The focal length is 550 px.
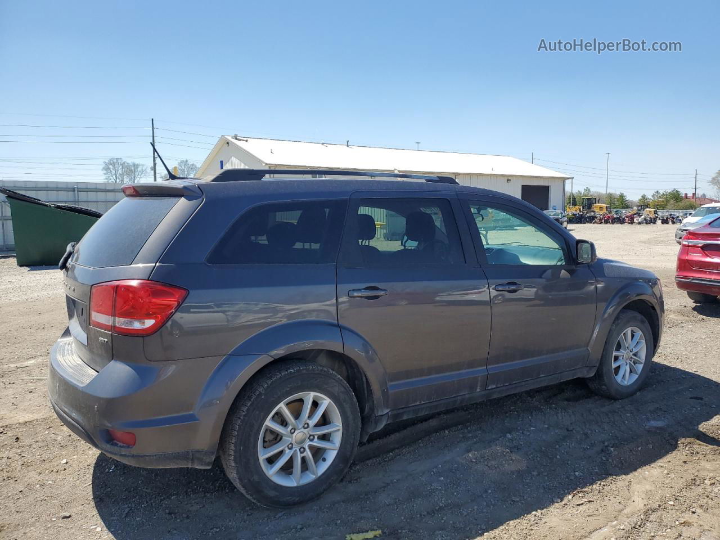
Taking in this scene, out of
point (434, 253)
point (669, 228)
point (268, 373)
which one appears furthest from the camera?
point (669, 228)

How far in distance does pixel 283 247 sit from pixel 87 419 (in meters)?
1.37

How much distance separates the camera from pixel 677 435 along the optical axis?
4.11 metres

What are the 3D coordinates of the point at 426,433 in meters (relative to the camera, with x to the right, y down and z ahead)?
(0.50, 1.22, 4.11)

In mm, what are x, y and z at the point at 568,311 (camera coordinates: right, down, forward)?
(1626, 327, 4301)

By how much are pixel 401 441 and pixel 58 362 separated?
7.60 feet

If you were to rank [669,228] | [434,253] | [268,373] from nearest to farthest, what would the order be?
[268,373] < [434,253] < [669,228]

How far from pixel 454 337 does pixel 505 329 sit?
47 cm

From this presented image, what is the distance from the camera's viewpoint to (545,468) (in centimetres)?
362

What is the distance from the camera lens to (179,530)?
9.71ft

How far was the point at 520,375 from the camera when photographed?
4.09m

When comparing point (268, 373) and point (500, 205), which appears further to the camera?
point (500, 205)

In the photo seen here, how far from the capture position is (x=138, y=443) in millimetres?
2773

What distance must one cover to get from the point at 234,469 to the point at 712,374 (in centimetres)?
489

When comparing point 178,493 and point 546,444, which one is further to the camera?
point 546,444

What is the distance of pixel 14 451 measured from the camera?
3.84 m

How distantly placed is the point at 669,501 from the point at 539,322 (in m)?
1.39

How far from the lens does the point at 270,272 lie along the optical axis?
3.08 m

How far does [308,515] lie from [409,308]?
134 cm

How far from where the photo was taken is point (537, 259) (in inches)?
170

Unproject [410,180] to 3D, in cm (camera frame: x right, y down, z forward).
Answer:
(36, -63, 391)

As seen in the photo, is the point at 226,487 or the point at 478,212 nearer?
the point at 226,487

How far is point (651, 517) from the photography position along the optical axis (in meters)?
3.08
